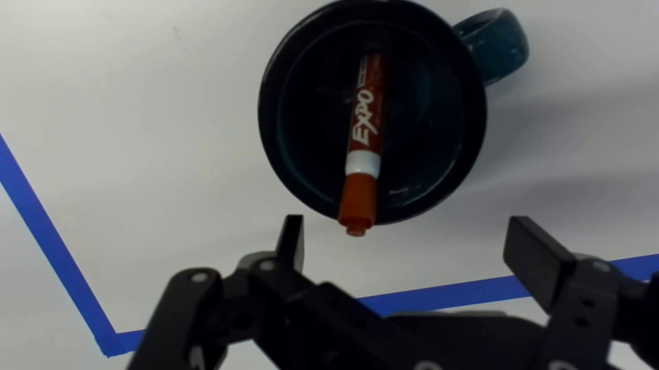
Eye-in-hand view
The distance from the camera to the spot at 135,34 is 24.8 cm.
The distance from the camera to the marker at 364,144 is 18.5 cm.
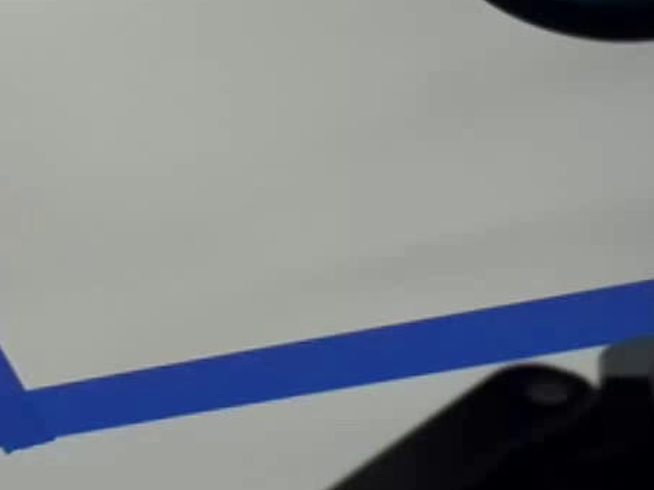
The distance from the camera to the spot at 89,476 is 46.7 cm.
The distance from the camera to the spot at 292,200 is 37.2 cm.
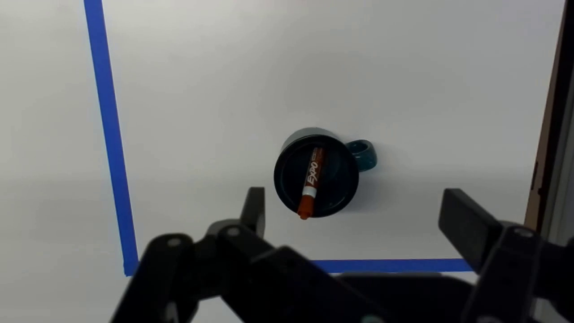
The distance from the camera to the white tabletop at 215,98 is 45.9 cm.
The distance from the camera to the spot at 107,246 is 52.3 cm.
